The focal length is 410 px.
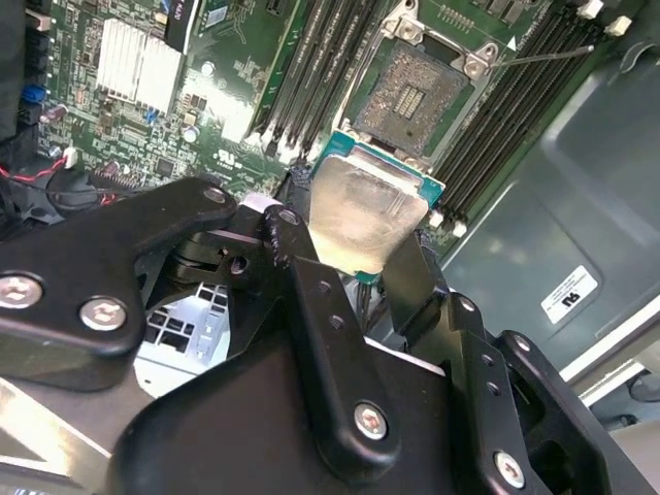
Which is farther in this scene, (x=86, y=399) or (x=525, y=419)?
(x=525, y=419)

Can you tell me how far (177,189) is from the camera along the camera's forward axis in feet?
0.324

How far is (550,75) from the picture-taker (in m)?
0.247

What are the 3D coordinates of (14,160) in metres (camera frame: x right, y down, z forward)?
(-0.201, -0.055, 0.260)

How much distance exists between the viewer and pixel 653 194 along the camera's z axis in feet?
0.608

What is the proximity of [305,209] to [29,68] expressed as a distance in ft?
0.747

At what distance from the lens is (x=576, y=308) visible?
199mm

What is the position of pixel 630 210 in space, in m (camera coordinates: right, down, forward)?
(0.143, -0.016, 0.192)

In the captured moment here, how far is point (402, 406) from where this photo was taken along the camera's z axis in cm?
7.6

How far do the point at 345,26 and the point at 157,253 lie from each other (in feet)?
0.663

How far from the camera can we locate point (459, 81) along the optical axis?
0.813 feet

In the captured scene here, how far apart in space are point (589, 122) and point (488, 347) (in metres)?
0.208

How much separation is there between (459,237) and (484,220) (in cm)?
2.6

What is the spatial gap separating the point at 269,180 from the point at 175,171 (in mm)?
67

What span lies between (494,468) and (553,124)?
0.260 m

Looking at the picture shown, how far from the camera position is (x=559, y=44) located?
0.775ft

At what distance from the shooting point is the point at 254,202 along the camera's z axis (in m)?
0.122

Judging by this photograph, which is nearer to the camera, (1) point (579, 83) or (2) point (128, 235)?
(2) point (128, 235)

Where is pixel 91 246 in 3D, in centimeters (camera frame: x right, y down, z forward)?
(-4.1, 0.0, 7.0)

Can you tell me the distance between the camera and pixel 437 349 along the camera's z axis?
105 mm

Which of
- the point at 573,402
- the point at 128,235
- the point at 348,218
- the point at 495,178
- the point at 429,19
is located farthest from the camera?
the point at 495,178

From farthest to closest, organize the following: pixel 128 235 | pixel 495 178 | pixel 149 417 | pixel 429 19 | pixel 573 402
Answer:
pixel 495 178 > pixel 429 19 > pixel 573 402 > pixel 128 235 > pixel 149 417

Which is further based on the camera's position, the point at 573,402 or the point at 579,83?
the point at 579,83
